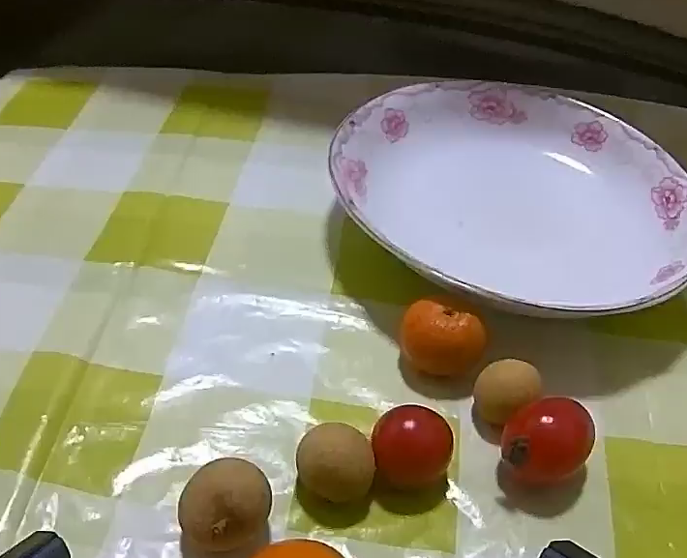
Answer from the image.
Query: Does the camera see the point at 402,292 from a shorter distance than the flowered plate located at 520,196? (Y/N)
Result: Y
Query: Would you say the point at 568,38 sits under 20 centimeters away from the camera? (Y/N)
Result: N
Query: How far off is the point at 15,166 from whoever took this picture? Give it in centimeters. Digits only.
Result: 36.4
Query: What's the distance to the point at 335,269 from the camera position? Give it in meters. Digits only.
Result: 0.318
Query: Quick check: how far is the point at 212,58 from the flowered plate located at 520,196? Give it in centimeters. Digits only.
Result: 21.9
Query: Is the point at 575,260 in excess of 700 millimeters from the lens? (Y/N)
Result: N
